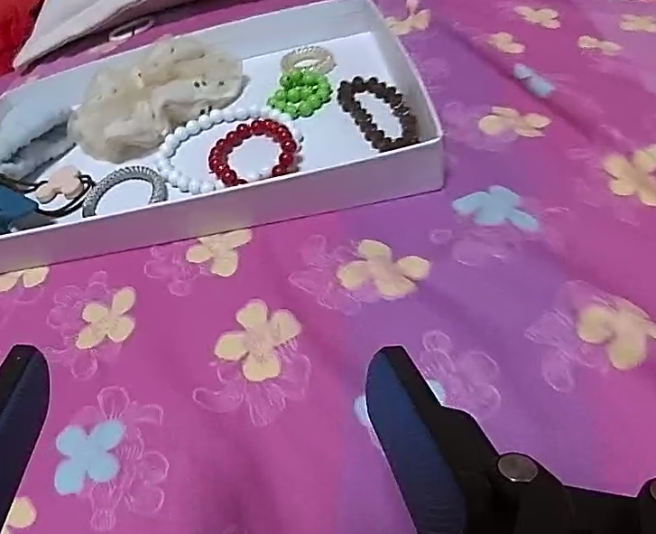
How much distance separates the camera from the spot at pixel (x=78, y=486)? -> 209 mm
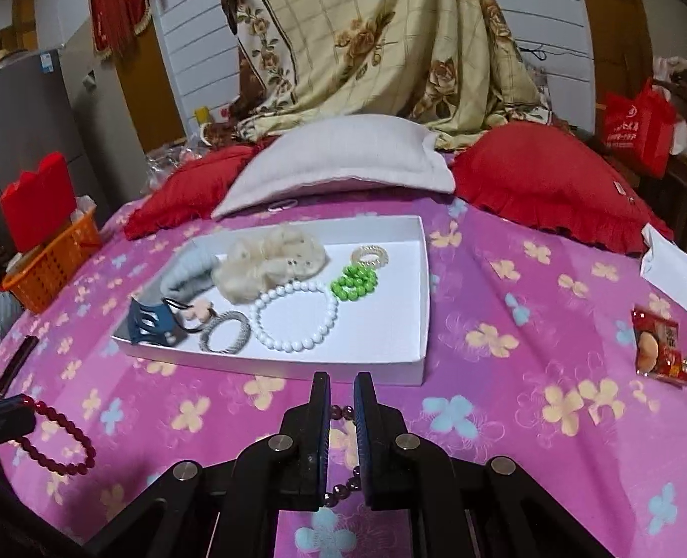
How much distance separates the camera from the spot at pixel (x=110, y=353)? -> 303 mm
